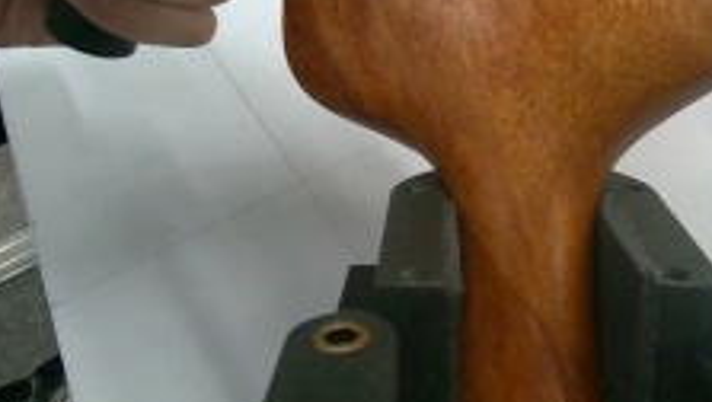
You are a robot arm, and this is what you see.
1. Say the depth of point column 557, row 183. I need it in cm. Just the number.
8.1
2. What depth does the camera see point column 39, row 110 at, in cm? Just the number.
38.2
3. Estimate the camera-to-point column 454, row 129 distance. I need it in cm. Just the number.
8.6
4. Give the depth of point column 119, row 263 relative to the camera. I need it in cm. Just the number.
29.4
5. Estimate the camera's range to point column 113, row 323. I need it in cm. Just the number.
27.3
